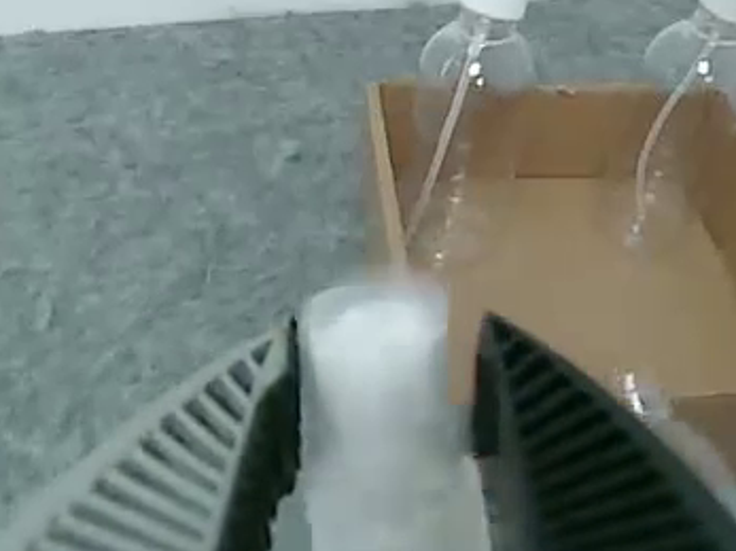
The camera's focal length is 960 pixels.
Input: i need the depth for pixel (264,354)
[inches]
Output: 4.9 inches.
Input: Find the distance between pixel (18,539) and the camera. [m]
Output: 0.091 meters.
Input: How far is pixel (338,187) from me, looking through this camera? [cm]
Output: 45.3 centimeters.
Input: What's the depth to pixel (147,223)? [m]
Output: 0.430 meters.
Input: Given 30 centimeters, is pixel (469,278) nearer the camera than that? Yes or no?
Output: No.
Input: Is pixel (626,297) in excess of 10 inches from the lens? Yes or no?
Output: Yes.
